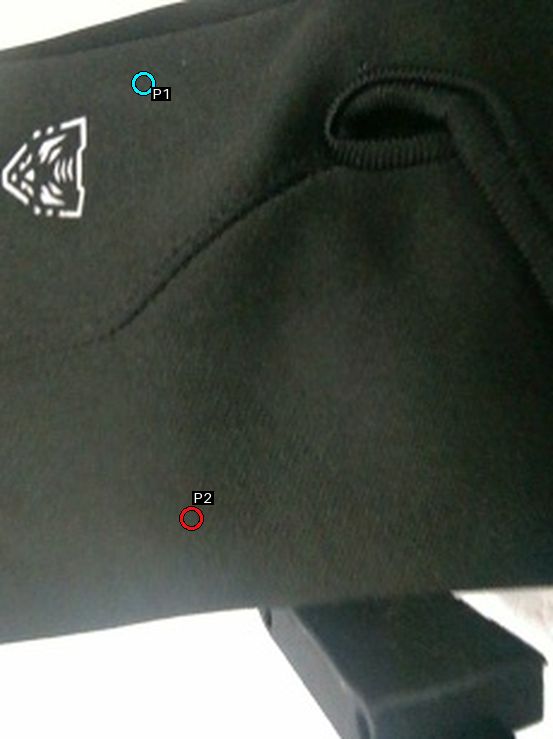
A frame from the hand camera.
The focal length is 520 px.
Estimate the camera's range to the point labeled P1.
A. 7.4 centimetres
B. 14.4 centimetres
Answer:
A
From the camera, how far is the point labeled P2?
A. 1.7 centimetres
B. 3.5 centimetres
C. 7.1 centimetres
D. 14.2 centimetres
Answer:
C
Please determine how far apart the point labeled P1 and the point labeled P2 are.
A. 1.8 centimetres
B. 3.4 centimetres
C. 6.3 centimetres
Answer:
C
